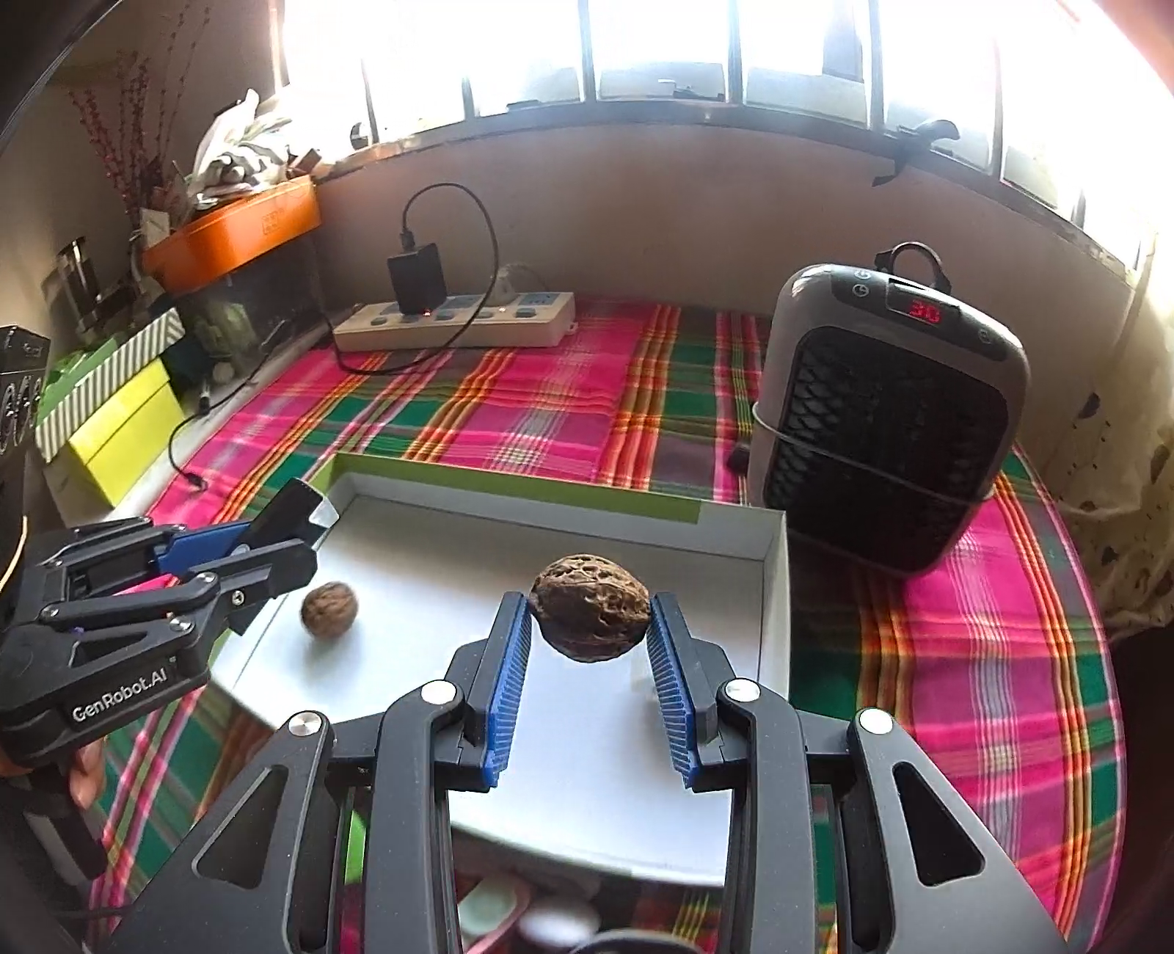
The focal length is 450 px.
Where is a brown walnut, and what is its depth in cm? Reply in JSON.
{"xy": [591, 606], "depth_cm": 10.5}
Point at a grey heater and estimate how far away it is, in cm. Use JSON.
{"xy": [888, 419], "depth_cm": 14.3}
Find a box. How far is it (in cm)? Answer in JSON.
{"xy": [558, 514], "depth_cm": 21.6}
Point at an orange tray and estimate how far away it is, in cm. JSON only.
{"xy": [235, 235], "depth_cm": 32.2}
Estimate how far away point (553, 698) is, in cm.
16.6
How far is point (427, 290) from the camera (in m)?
0.39
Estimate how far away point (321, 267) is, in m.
0.50
